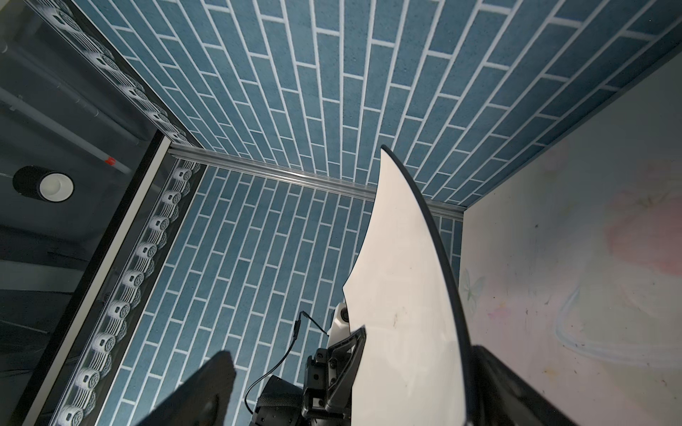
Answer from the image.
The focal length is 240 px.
Q1. Is the point at (346, 201) more remote from the camera than the point at (609, 404)? True or false?
A1. true

Q2. Which is nearer in depth, the point at (614, 311) or the point at (141, 102)? Answer in a sentence.
A2. Of the point at (141, 102) and the point at (614, 311), the one nearer the lens is the point at (614, 311).

Q3. distance camera the point at (143, 104)
Report lengths in centimetres. Answer in a sentence.
A3. From where the picture was taken, the point at (143, 104) is about 62.6 cm away.

Q4. What's the straight distance from the point at (141, 102) over to the point at (143, 104), in centimetres? Answer in a sentence.
A4. The distance from the point at (141, 102) to the point at (143, 104) is 0.6 cm.

Q5. From where the camera sits, does the point at (431, 156) lie nearer than the point at (286, 286)? True or false?
A5. true

Q6. Using depth, how far is the point at (609, 404) from the point at (346, 201), in centimetres? Answer in a sentence.
A6. The Euclidean distance from the point at (609, 404) to the point at (346, 201) measures 63.8 cm.

